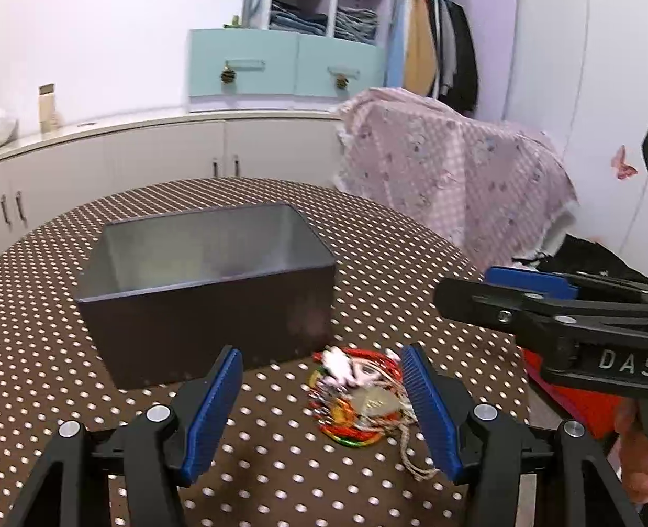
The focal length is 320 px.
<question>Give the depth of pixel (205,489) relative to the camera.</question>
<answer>About 115 mm</answer>
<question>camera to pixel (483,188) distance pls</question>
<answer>About 837 mm</answer>
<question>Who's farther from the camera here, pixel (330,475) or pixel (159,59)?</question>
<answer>Pixel (159,59)</answer>
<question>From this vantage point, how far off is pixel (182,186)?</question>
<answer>About 453 mm</answer>
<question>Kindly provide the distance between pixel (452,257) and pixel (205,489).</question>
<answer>About 302 mm</answer>
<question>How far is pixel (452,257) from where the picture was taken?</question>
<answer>About 323 mm</answer>
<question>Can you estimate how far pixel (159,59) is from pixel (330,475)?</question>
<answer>About 1453 mm</answer>
